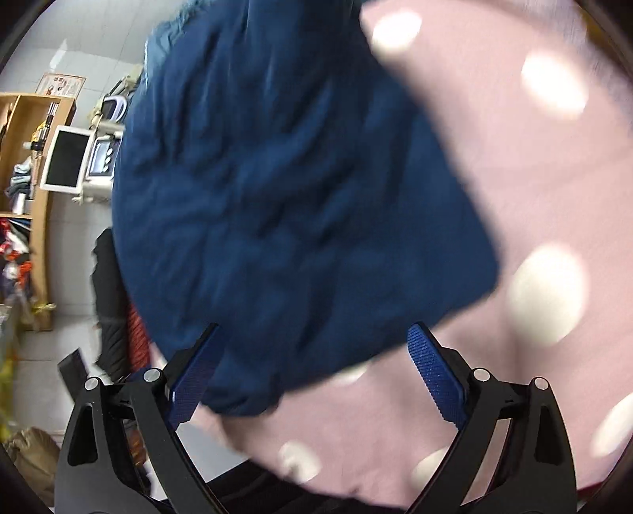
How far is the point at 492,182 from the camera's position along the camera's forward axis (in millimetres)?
148

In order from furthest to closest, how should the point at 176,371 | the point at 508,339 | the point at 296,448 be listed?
1. the point at 296,448
2. the point at 508,339
3. the point at 176,371

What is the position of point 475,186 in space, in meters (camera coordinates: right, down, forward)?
(0.129, -0.058, 0.159)

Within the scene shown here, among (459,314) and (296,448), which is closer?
(459,314)

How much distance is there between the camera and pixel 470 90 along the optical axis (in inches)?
5.80

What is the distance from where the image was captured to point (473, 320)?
0.16 m

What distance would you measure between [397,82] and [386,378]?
0.26m

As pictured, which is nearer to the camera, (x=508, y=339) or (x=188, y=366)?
(x=188, y=366)

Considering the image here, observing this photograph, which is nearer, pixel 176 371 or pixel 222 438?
pixel 176 371

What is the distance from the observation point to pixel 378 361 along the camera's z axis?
0.689ft

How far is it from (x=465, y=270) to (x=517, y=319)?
0.201 feet

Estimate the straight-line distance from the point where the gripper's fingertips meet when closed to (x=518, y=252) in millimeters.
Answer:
158

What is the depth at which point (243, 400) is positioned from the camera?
0.24 meters

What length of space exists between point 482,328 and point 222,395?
10.82 inches

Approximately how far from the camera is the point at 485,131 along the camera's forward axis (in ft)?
0.48

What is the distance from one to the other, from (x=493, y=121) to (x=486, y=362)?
0.20 meters

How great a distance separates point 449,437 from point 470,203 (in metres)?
0.21

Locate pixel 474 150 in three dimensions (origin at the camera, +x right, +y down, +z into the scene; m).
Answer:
(0.132, -0.090, 0.156)

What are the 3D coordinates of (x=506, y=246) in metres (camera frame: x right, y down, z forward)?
(0.146, -0.009, 0.143)

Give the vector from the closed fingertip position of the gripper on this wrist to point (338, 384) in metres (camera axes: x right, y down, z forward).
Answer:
(0.025, 0.097, 0.105)

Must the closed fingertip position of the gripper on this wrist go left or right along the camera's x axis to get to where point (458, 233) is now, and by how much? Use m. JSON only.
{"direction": "right", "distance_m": 0.104}

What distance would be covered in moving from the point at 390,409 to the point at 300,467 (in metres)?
0.20

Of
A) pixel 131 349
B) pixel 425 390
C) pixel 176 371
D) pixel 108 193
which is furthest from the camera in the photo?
pixel 108 193

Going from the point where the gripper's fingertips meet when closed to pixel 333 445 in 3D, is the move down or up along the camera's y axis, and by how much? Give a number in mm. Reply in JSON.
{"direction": "down", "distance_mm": 189}

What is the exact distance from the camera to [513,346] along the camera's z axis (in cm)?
13.4

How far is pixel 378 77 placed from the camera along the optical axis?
0.504 ft

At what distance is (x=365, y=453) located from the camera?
206 millimetres
